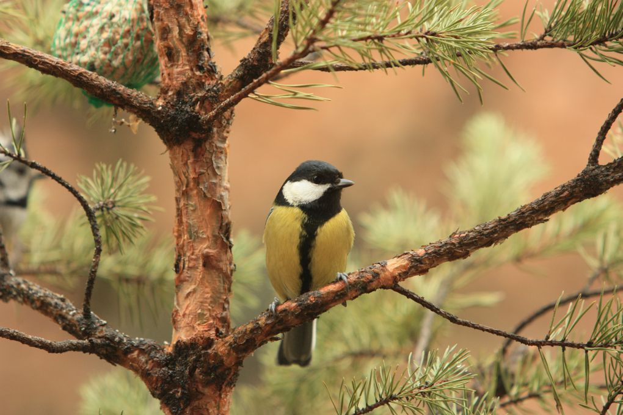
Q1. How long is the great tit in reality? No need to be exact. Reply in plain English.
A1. The true length of the great tit, not its pixel size, is 14 cm.

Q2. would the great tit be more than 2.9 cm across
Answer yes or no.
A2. Yes

